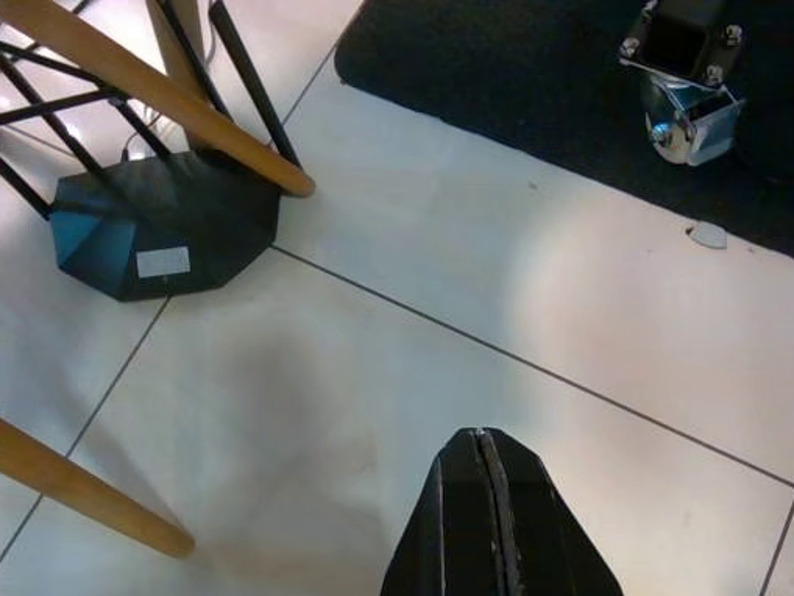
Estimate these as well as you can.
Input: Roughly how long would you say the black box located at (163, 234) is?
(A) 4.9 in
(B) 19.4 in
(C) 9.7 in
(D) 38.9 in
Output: (C)
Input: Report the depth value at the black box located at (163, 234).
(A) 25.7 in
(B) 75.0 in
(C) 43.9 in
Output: (A)
